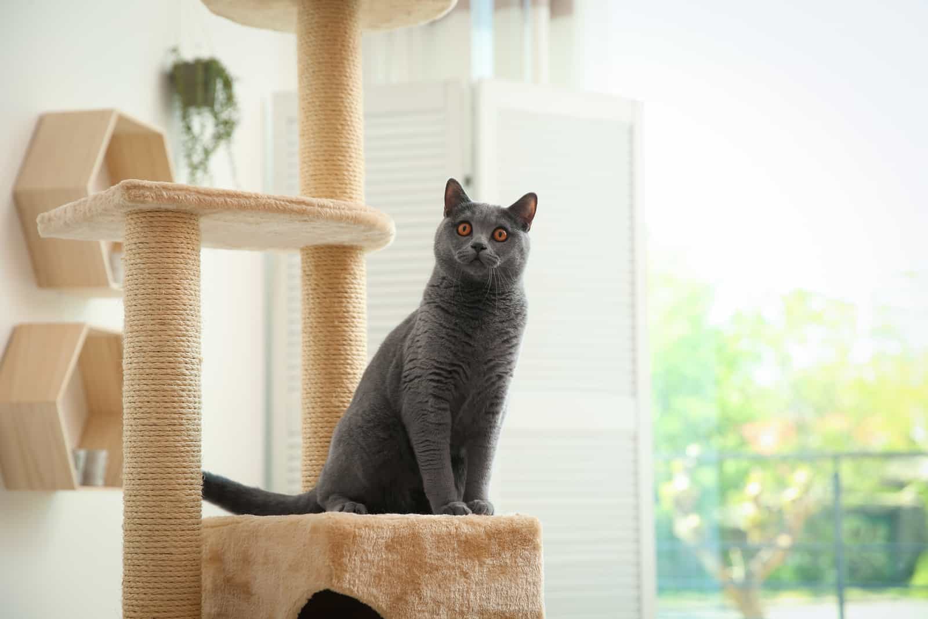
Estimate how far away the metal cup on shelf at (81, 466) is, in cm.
182.5
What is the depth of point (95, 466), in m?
1.85
